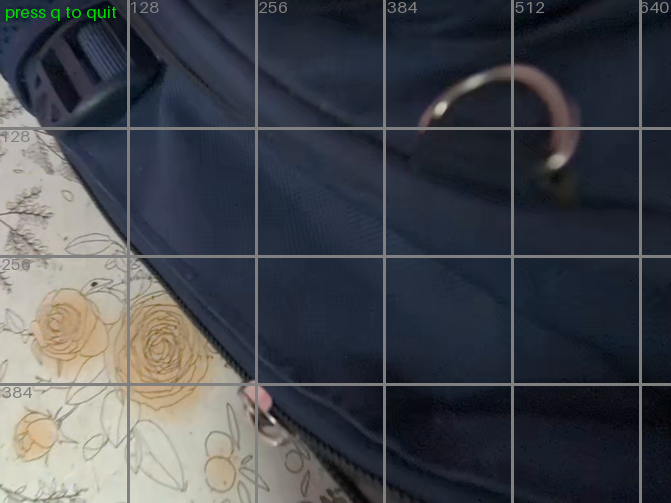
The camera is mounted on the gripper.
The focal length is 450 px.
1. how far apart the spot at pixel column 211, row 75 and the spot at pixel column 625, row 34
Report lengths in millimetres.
~76 mm.
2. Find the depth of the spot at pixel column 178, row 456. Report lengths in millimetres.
~138 mm.
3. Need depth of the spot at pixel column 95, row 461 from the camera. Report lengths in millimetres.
~137 mm.
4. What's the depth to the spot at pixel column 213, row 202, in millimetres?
~123 mm.
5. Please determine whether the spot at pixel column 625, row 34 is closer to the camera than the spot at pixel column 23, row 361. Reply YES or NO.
YES.
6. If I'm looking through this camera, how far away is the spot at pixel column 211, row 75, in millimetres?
~107 mm.
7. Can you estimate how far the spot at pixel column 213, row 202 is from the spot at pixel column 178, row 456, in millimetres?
~80 mm.
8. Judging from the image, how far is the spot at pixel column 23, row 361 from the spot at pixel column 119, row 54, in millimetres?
~112 mm.
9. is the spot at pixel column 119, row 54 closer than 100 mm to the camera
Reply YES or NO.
NO.
